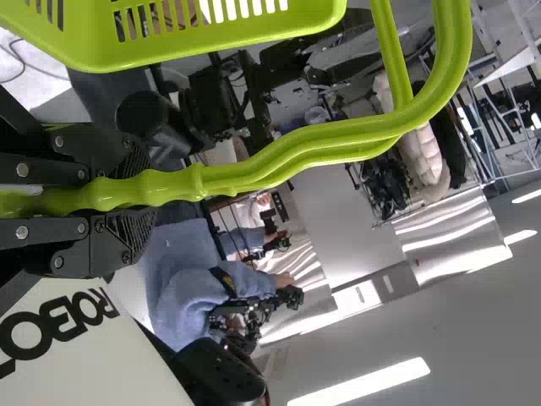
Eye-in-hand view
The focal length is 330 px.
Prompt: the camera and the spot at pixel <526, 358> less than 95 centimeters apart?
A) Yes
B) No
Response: B

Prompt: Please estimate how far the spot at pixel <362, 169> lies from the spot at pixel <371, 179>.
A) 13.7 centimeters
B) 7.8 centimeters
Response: A

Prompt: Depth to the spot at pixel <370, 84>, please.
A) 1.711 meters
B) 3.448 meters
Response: B

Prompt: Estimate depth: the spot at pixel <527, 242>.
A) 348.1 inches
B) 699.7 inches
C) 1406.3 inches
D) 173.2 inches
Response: D

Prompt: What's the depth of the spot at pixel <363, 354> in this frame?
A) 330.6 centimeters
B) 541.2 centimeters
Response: A

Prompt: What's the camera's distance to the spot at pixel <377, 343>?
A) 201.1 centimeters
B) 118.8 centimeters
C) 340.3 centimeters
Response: C

